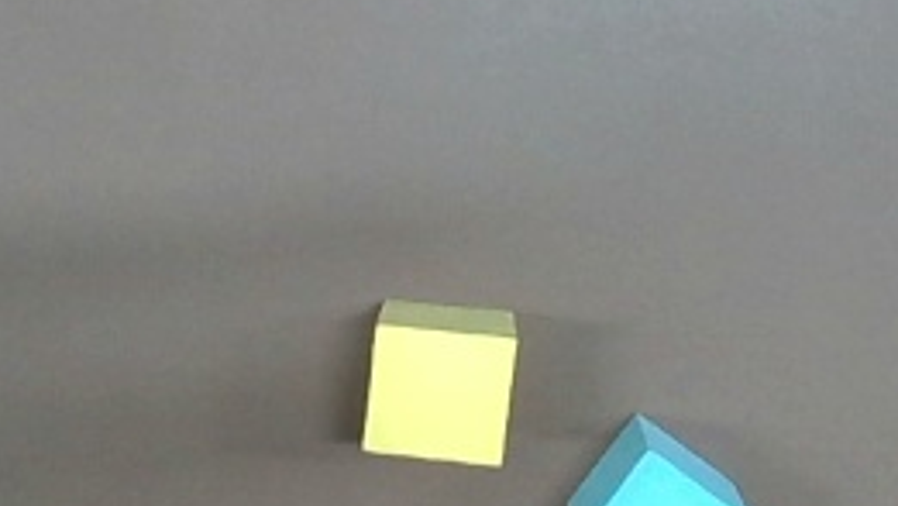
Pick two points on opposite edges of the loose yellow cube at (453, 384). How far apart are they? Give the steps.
True size ~ 6.4 cm
Opposite edges: (370, 375), (514, 391)
Size in pixels = sqrt((514 - 370)**2 + (391 - 375)**2) = 145 px
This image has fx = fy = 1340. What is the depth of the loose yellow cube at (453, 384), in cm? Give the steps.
Distance = focal length * true size / size in pixels = 1340 * 6.4 / 145 = 59.1 cm
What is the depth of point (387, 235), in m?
0.648
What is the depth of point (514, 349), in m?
0.593
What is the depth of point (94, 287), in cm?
65.2
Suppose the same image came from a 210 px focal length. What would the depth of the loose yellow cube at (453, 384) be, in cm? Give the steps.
Distance = focal length * true size / size in pixels = 210 * 6.4 / 145 = 9.3 cm
